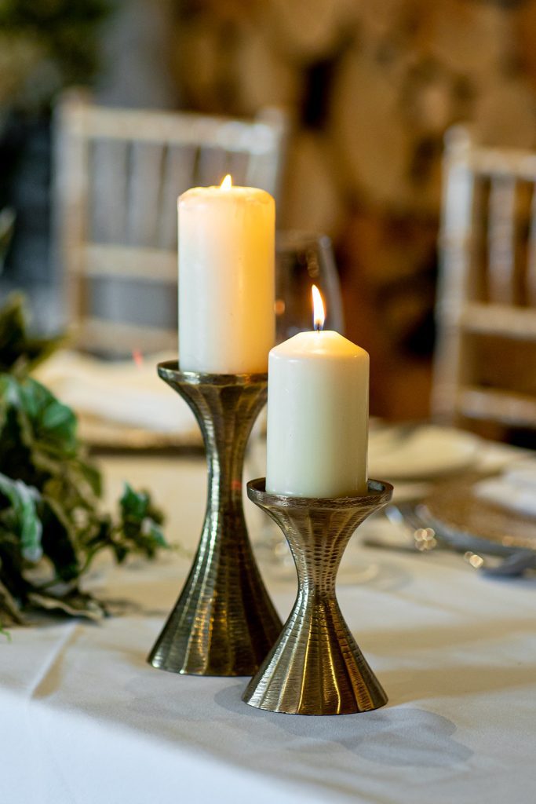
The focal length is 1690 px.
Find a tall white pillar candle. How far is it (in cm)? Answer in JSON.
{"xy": [317, 417], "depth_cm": 110.2}
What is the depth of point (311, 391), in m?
1.099
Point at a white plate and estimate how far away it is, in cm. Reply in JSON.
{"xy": [421, 452], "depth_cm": 176.7}
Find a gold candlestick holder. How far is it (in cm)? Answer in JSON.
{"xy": [225, 551], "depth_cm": 121.2}
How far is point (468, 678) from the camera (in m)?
1.204
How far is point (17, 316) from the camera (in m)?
1.477
